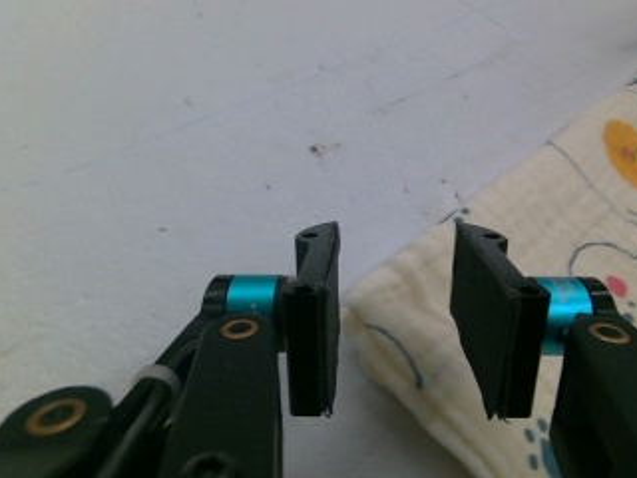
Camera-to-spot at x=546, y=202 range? 16.5 cm
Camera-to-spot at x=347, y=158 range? 17.4 cm
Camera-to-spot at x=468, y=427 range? 10.5 cm
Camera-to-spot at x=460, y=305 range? 9.6 cm
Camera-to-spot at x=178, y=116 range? 17.9 cm
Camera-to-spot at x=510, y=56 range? 23.6 cm
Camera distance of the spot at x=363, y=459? 10.8 cm
